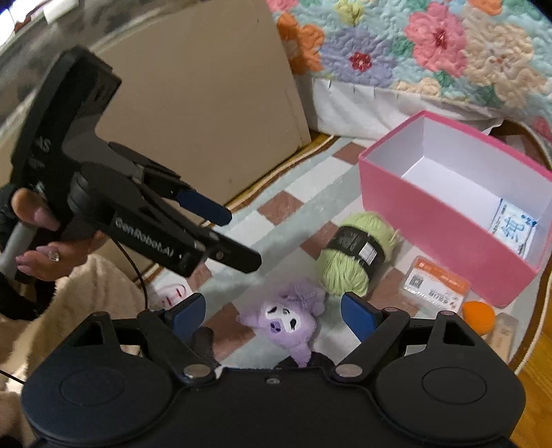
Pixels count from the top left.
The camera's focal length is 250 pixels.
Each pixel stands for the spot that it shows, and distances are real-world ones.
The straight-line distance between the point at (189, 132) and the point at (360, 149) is 352 millimetres.
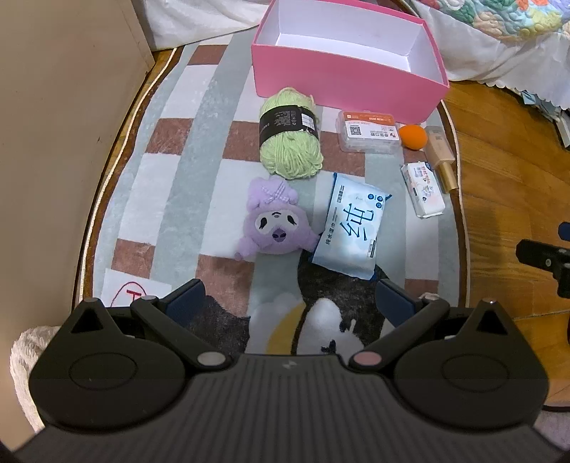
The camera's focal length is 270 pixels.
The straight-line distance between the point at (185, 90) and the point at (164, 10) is 204 millimetres.
